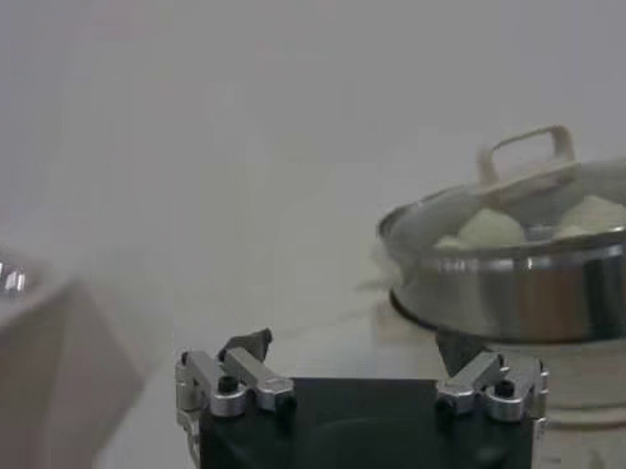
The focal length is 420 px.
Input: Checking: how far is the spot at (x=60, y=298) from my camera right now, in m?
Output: 0.726 m
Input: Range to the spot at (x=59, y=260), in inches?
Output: 28.1 in
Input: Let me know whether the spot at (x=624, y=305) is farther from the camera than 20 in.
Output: No
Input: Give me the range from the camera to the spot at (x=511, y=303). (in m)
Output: 0.275 m
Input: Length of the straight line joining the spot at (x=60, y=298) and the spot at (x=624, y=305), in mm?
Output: 783 mm
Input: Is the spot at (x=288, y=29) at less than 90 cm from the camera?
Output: Yes
